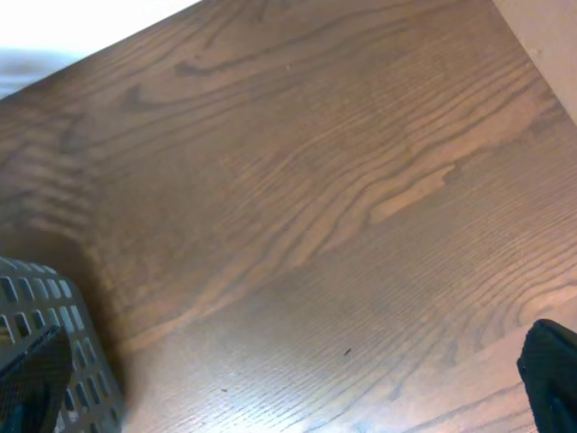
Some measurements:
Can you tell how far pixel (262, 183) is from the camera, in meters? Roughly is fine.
Approximately 0.46 meters.

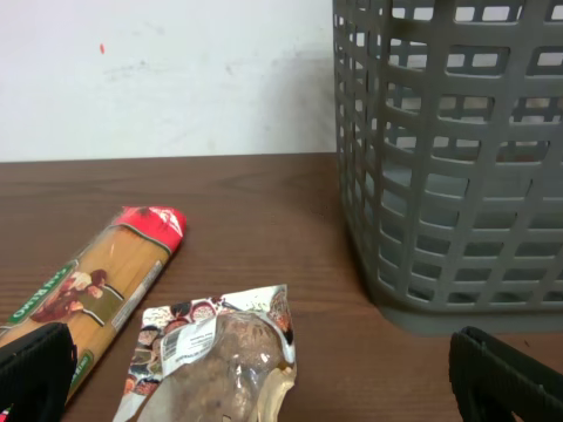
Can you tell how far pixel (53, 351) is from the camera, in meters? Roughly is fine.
Approximately 0.08 meters.

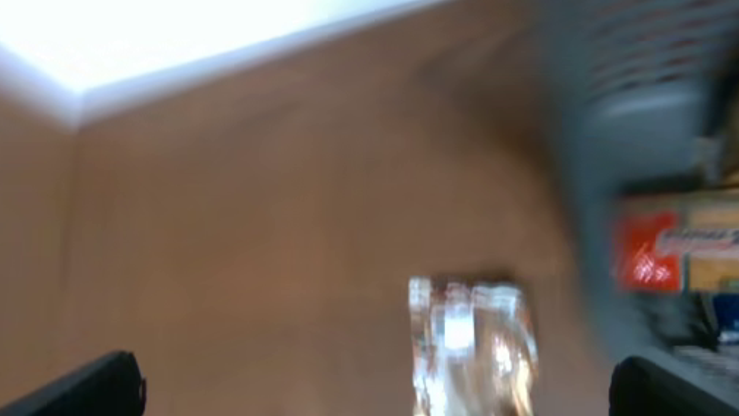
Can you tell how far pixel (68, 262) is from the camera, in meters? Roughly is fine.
Approximately 0.65 meters.

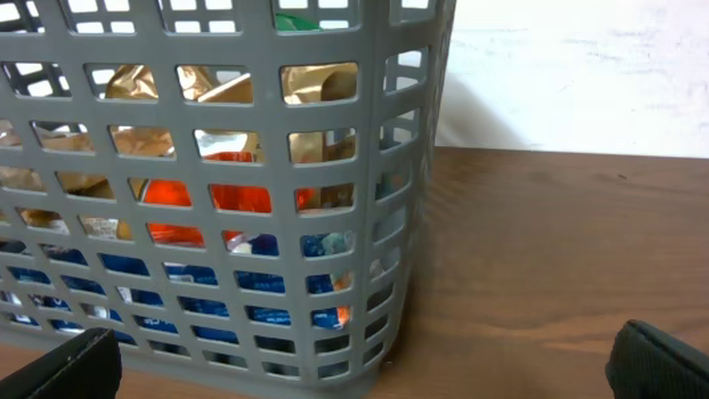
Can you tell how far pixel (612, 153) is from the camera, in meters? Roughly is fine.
Approximately 0.58 meters.

